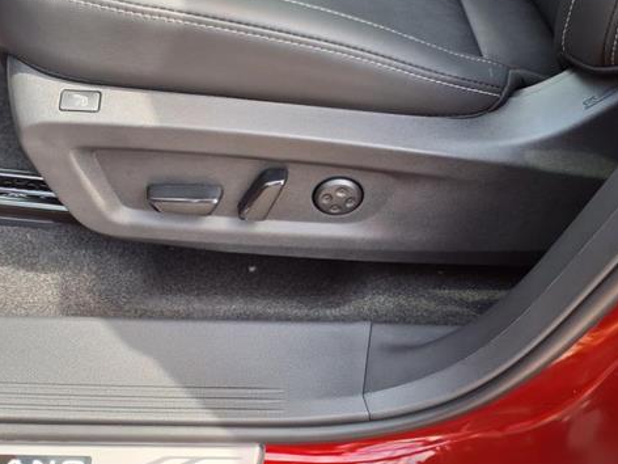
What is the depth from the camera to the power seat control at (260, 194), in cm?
59.3
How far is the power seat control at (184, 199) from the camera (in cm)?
59.6
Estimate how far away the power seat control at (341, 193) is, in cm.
60.5
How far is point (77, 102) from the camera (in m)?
0.52
